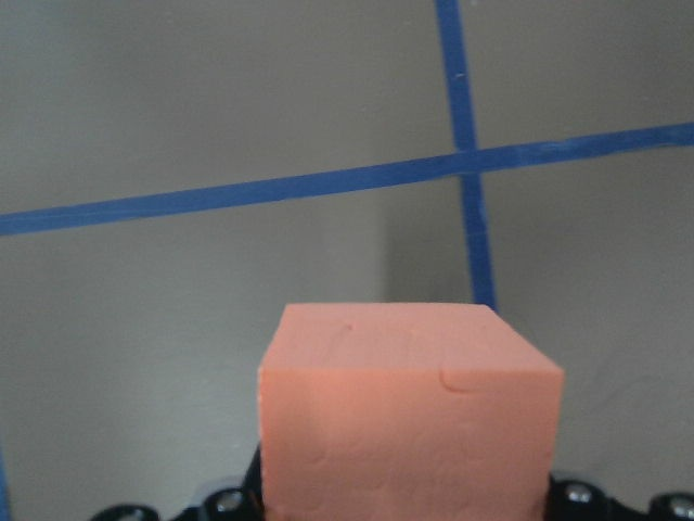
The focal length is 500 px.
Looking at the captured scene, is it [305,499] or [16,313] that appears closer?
[305,499]

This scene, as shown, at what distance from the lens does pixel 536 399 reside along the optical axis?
99mm

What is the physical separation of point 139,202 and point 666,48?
239 millimetres

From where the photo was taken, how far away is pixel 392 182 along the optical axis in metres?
0.222

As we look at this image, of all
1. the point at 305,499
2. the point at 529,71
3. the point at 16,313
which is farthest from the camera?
the point at 16,313

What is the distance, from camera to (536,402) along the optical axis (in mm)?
99

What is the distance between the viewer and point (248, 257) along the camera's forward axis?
8.98 inches

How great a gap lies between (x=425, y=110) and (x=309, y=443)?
0.534 ft

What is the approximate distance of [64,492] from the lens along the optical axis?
24.1 cm

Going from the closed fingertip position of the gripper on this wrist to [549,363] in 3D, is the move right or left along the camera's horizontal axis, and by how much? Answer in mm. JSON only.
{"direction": "right", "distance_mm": 29}

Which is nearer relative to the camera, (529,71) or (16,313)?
(529,71)

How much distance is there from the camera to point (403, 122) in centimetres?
22.0

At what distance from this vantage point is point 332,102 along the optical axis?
0.221m

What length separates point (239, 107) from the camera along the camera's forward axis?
0.224m

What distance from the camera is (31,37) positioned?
0.227m

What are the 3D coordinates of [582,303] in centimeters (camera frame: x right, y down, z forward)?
(10.3, 1.8, 22.0)

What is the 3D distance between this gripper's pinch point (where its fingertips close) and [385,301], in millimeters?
77

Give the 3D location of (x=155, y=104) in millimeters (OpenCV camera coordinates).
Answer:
(-87, -71, 226)

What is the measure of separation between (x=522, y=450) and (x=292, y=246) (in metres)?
0.147

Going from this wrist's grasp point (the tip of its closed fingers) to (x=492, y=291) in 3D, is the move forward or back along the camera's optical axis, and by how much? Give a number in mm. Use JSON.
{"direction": "forward", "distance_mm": 62}

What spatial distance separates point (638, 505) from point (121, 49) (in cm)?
24.9

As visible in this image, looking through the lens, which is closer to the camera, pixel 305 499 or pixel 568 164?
pixel 305 499

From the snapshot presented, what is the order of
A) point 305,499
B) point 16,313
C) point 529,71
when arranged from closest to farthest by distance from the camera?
point 305,499, point 529,71, point 16,313

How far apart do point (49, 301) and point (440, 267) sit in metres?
0.182

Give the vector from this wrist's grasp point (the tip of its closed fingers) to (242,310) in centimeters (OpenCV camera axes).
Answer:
(-6.1, -3.6, 7.0)

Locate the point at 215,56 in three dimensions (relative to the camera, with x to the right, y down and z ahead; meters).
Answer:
(-0.059, -0.091, 0.223)

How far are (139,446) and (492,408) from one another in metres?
0.197
